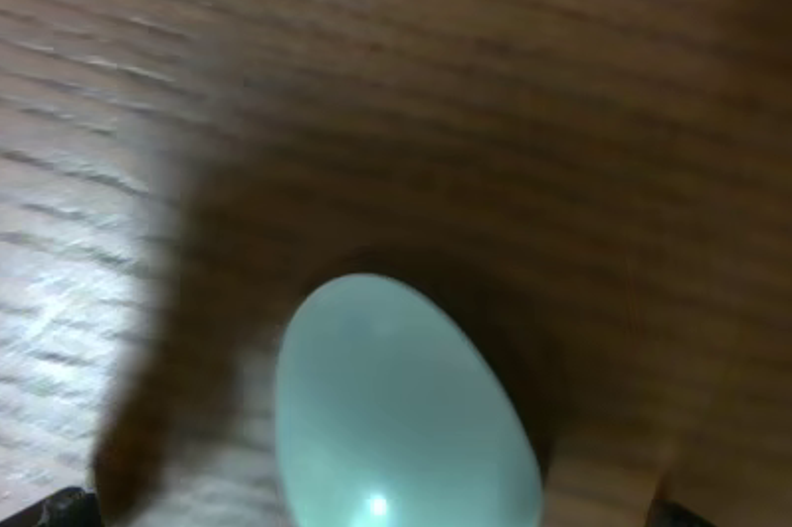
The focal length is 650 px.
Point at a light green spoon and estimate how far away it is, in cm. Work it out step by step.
Pixel: (406, 464)
Edges: (282, 473), (537, 473)
Size in pixels = 537 − 282 = 255 px
Actual size ≈ 3.6 cm
Distance from the camera = focal length × actual size ÷ size in pixels = 650 × 3.6 ÷ 255 = 9.2 cm
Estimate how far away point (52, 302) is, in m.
0.09
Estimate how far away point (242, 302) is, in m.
0.09
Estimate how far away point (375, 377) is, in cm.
8.4
